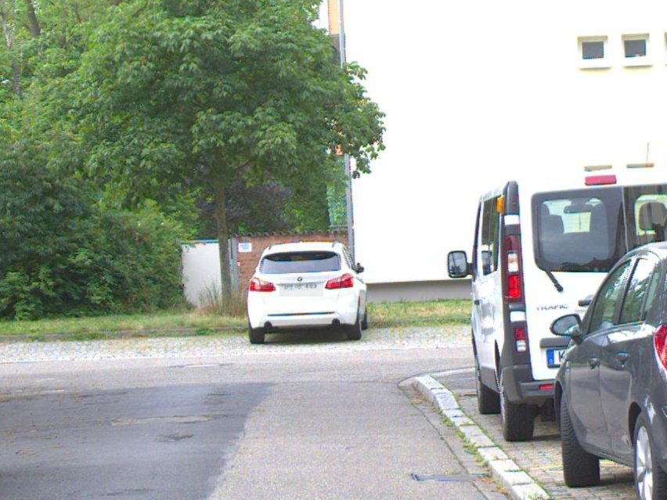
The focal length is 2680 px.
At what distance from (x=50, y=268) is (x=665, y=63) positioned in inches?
548

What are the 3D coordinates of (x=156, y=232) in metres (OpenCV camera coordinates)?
(-3.77, -0.36, 56.89)

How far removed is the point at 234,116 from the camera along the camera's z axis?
152ft

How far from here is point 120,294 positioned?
5537 centimetres

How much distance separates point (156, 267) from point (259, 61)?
30.1ft

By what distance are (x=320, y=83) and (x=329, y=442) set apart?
86.8 feet

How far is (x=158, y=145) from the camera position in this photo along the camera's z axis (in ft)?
153

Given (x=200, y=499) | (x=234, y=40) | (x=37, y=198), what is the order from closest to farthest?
1. (x=200, y=499)
2. (x=234, y=40)
3. (x=37, y=198)

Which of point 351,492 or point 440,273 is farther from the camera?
point 440,273

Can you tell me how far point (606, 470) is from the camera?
16051 mm

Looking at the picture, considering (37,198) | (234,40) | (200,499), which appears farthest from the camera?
(37,198)

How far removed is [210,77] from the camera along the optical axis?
152 feet

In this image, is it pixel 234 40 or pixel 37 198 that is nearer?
pixel 234 40

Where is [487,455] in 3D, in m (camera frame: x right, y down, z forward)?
(1.12, 1.49, 19.61)

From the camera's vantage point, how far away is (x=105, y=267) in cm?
5560

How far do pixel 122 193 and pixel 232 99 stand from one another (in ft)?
32.8

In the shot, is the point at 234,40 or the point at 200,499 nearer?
the point at 200,499

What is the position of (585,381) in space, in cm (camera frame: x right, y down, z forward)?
(152, 78, 1615)

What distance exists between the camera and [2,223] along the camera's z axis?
54.7 meters

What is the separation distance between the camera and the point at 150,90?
47.0m

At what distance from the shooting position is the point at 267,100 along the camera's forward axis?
48576mm

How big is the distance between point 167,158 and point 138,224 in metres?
9.35

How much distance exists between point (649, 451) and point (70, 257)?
1625 inches
